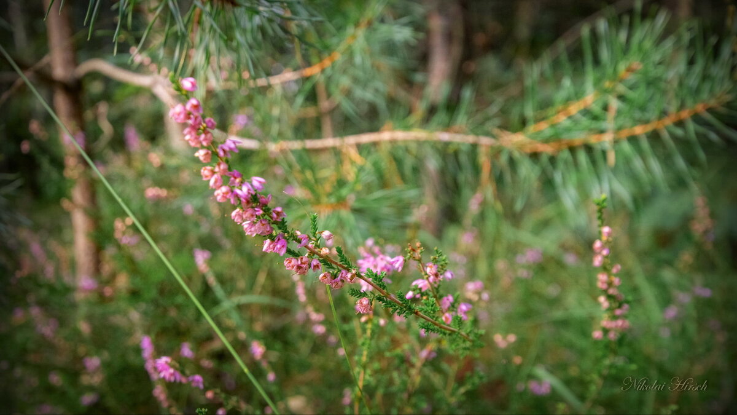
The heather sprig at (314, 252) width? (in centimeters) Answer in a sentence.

The real width of the heather sprig at (314, 252) is roughly 1.8 cm.

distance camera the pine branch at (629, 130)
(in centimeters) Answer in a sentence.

In camera coordinates, the pine branch at (629, 130) has a depth of 28.0 cm.

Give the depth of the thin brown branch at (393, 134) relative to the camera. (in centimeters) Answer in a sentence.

The thin brown branch at (393, 134) appears at a camera distance of 32.9 cm.

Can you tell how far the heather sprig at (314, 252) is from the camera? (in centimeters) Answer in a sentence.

The camera is separated from the heather sprig at (314, 252) by 15.6 cm.

